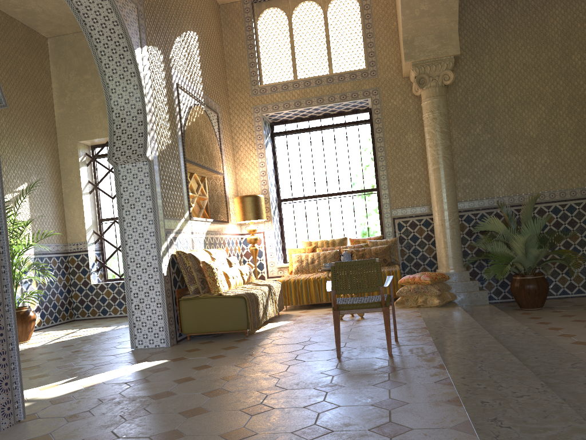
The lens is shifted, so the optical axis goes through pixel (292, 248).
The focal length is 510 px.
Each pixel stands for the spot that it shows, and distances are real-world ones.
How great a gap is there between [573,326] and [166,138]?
7.84 metres

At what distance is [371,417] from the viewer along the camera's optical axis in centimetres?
413

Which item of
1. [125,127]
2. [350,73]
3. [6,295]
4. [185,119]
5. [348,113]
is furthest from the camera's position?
[348,113]

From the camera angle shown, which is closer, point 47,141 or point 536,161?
point 536,161

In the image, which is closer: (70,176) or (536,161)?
(536,161)

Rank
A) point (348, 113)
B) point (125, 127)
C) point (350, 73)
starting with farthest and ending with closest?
point (348, 113) → point (350, 73) → point (125, 127)

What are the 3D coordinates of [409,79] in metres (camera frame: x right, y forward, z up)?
(2.87, 12.48, 4.16)

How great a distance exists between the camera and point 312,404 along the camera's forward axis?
15.1 ft

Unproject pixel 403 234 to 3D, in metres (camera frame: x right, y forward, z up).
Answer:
(2.73, 12.58, 0.34)

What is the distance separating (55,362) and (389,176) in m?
8.49

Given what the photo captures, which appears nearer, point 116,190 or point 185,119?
point 116,190

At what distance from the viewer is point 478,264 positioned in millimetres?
12263

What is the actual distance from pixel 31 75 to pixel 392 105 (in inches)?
374

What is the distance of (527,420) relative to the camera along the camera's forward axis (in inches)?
147

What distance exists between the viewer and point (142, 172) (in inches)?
332

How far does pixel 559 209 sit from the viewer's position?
469 inches

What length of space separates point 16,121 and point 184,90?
534 centimetres

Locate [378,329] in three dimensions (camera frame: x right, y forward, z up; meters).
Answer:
(1.38, 8.17, -1.30)

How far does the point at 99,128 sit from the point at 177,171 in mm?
5831

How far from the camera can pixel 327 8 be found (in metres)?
13.1

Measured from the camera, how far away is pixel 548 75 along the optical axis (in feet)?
39.1

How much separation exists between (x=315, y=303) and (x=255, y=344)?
4.86 m

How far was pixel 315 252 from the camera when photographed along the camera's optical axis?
1259cm
